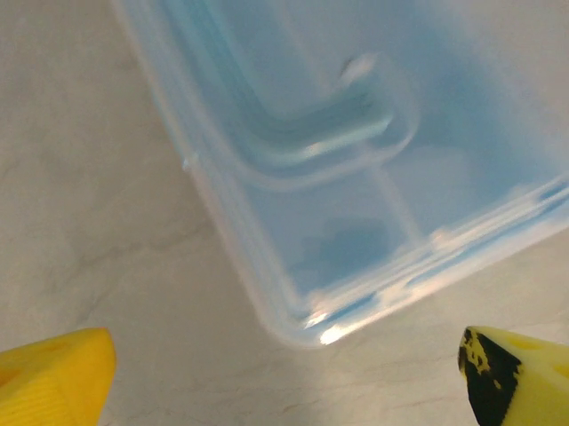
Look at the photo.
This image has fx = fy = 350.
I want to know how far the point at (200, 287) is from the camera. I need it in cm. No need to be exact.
26 centimeters

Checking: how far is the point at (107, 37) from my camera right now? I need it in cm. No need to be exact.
30 centimeters

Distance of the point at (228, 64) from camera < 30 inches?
yes

